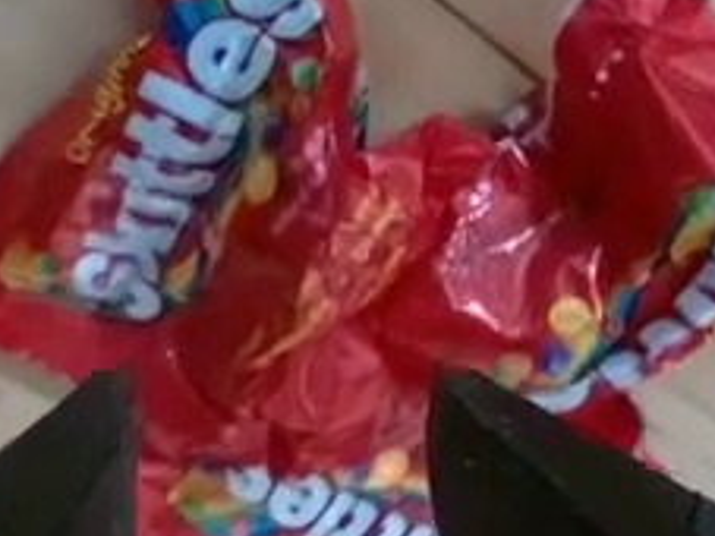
Operator: does the surface at column 511, row 509 sit closer to the lens than the surface at column 659, row 439 does
Write 1 for yes and 0 for no.
Robot: 1
Operator: Find the distance between the surface at column 640, row 143 and the surface at column 20, row 209. Answer in cm.
Robot: 8
Operator: Can you estimate how far the surface at column 200, row 414 is from the surface at column 29, row 342, in cm?
Robot: 3
Operator: Give me the range from the camera to the surface at column 640, row 143. Answer in cm.
Robot: 14
